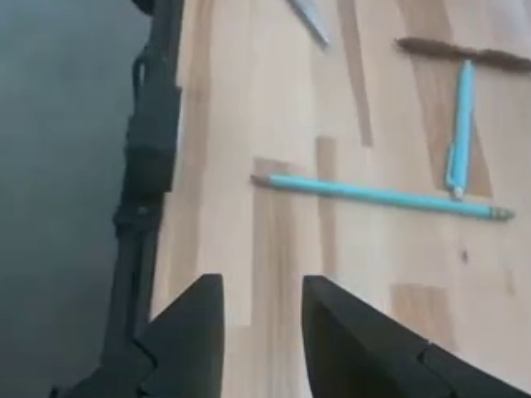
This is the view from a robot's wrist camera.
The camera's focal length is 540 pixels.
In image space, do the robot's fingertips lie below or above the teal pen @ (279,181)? In the 2D image, the robot's fingertips are below the teal pen @ (279,181).
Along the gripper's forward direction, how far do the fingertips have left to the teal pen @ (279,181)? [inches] It's 8.9 in.
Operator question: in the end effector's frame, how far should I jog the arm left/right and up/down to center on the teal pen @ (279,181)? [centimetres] Shift 3.1 cm right and 5.2 cm down.
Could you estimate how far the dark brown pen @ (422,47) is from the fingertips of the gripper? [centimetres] The gap is 39.0 cm.
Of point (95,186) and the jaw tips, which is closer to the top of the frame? Point (95,186) is closer to the top edge than the jaw tips.
